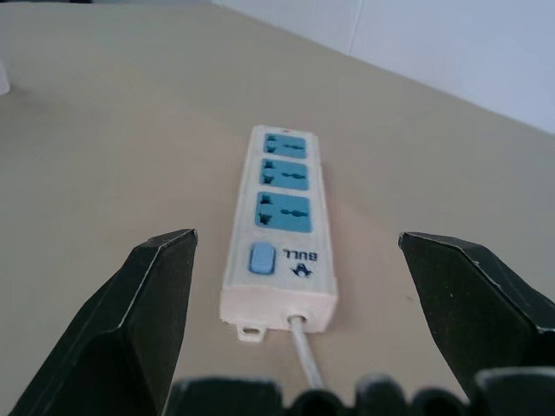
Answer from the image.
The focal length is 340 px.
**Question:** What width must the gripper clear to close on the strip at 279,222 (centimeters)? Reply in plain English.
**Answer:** The strip at 279,222 is roughly 5.5 cm across.

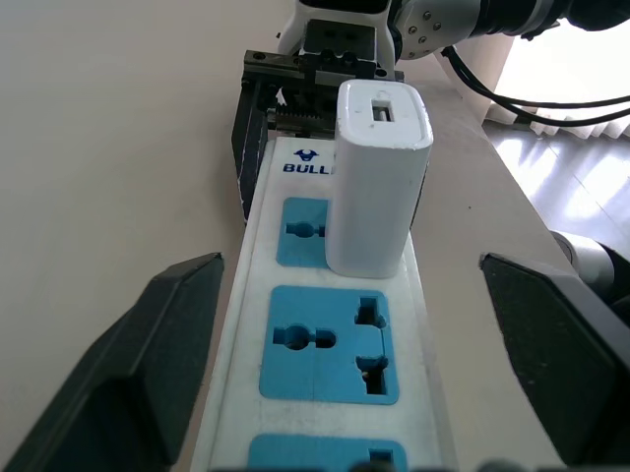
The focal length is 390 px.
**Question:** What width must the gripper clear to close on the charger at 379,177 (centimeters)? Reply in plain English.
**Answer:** The charger at 379,177 is roughly 2.0 cm across.

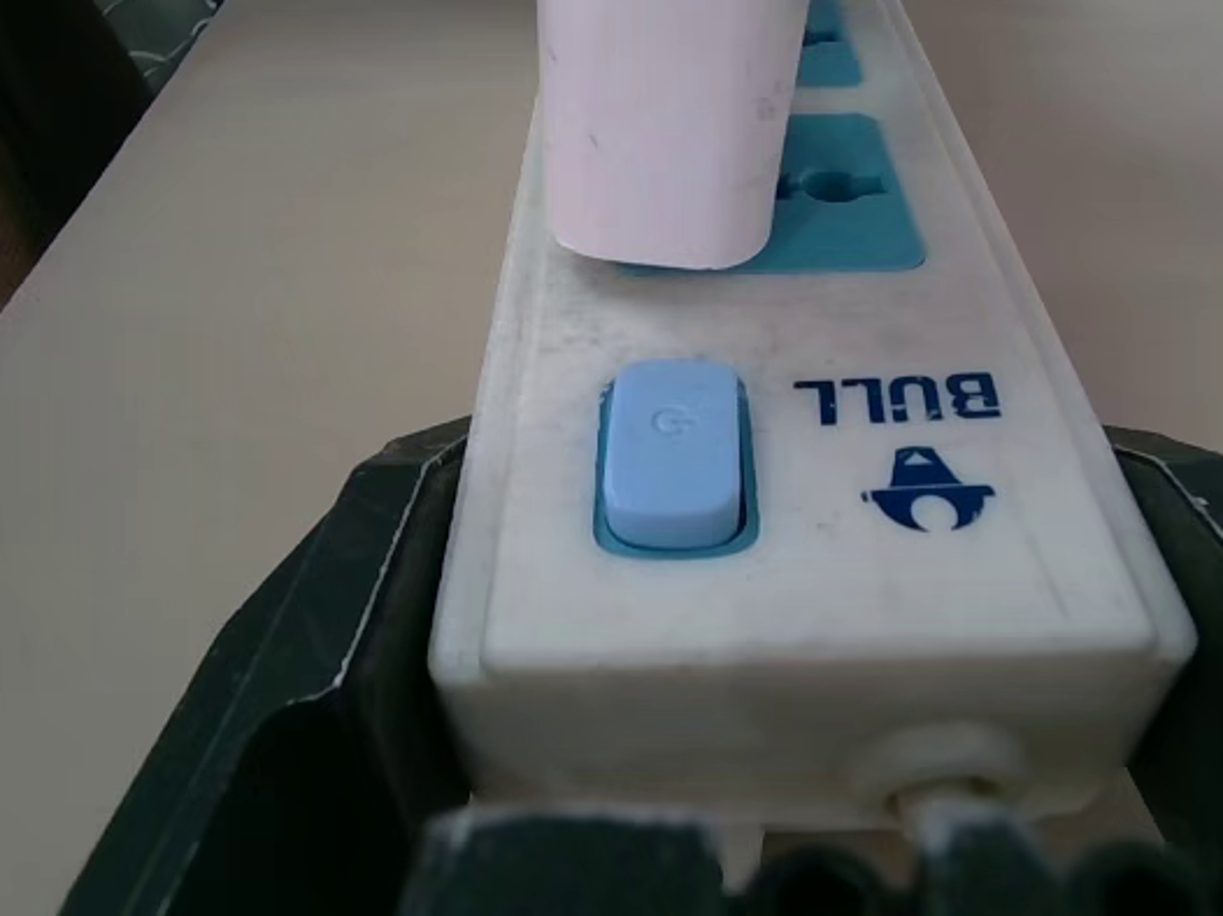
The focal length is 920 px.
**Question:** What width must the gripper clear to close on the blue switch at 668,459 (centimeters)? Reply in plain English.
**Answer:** The blue switch at 668,459 is roughly 1.2 cm across.

